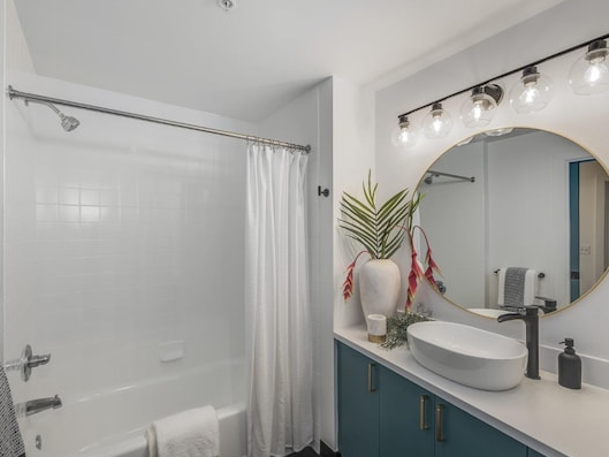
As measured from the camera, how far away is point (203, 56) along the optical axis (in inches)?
64.0

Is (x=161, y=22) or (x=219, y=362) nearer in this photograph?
(x=161, y=22)

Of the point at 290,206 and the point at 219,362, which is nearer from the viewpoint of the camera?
the point at 290,206

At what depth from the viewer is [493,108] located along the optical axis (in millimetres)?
1435

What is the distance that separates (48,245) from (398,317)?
7.45ft

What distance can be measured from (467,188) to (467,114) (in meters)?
0.37

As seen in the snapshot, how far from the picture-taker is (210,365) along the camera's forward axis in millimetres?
2381

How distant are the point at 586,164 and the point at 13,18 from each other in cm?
242

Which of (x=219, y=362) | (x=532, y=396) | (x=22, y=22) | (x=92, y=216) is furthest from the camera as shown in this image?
(x=219, y=362)

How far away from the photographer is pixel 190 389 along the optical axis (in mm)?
2258

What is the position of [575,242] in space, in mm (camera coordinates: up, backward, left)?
(-58, -1214, -1100)

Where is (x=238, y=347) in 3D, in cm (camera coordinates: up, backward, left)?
(-105, -250, 58)

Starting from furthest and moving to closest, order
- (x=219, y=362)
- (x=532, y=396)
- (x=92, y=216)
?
1. (x=219, y=362)
2. (x=92, y=216)
3. (x=532, y=396)

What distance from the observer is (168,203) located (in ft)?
7.41

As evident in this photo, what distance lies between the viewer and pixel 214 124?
247 centimetres

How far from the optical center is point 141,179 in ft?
7.04

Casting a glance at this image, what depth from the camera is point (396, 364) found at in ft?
4.35

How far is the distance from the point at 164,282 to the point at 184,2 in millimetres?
1814

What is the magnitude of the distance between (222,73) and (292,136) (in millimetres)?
628

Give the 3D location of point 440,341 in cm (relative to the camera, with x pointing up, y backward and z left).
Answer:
(-58, -149, -69)

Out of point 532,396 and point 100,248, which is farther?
point 100,248

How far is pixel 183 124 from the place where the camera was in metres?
1.54

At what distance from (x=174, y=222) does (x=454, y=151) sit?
2012 millimetres
